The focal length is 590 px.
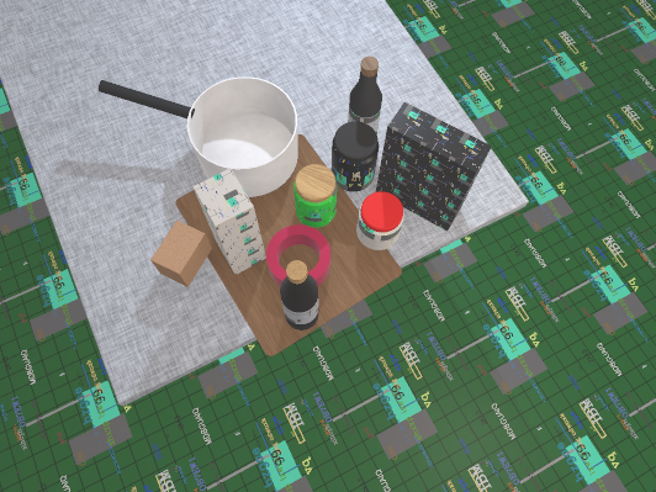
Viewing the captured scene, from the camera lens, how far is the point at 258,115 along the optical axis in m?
1.210

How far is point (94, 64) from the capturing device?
1.261 metres

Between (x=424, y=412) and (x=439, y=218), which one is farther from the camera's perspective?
(x=424, y=412)

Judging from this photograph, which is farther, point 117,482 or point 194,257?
point 117,482

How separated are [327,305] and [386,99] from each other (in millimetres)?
466

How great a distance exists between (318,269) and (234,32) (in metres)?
0.605

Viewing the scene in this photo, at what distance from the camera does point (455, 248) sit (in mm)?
1943

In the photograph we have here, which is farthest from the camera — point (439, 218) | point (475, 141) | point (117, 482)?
point (117, 482)

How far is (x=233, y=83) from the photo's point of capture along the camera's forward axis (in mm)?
1119

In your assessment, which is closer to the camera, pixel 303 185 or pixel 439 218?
pixel 303 185

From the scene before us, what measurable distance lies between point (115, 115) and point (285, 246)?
18.29 inches

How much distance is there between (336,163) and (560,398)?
1.140 meters

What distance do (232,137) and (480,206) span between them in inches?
20.13

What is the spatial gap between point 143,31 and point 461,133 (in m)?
0.775

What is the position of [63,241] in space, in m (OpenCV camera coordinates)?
(-0.492, -0.009, 1.109)

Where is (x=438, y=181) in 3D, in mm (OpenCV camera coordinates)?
(186, -108, 993)

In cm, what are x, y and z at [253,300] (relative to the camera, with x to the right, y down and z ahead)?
(-13.4, 9.7, 106.8)

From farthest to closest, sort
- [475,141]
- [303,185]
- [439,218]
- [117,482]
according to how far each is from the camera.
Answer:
[117,482]
[439,218]
[303,185]
[475,141]

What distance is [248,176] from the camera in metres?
1.065

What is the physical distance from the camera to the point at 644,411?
175.4 centimetres

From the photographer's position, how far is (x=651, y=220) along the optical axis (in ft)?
6.521

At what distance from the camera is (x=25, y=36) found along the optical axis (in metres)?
1.288

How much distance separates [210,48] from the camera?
1.280 meters
